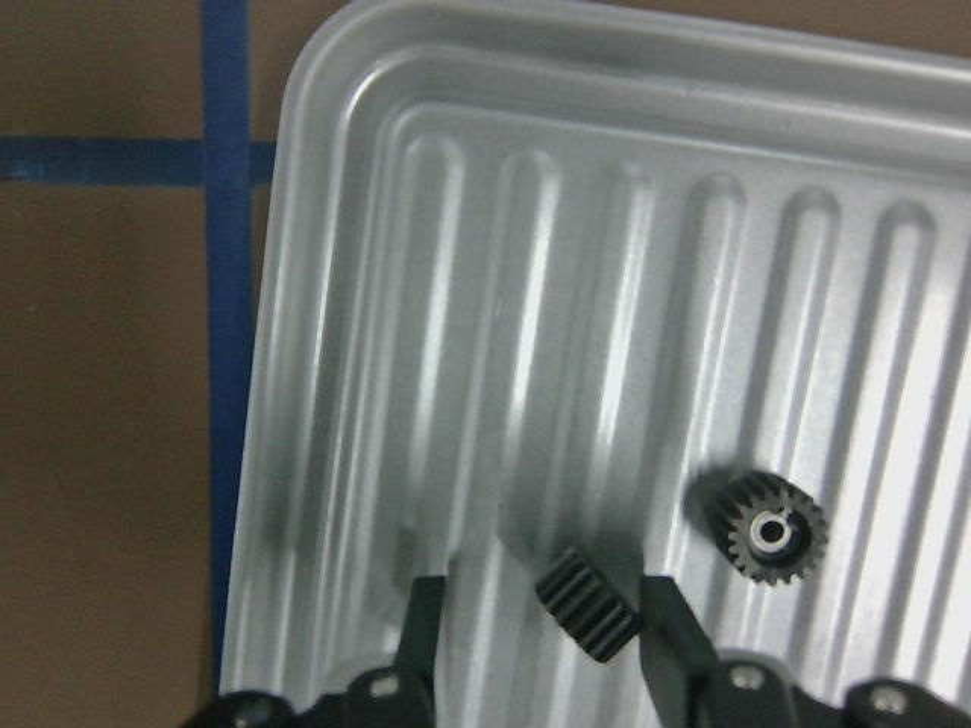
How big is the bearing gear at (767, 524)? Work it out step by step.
Physical span ≈ 2.0 cm
Endpoints: (731, 561), (801, 491)
Span in the image = √((801 − 731)² + (561 − 491)²) = 99 px
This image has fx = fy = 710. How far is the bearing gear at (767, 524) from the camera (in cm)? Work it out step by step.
Distance = focal length × physical span ÷ span in the image = 710 × 2.0 ÷ 99 = 14.3 cm
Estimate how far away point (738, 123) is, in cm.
14.8
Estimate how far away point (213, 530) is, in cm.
16.1
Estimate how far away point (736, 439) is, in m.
0.16
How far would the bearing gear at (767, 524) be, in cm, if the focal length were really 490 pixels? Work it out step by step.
Distance = focal length × physical span ÷ span in the image = 490 × 2.0 ÷ 99 = 9.9 cm
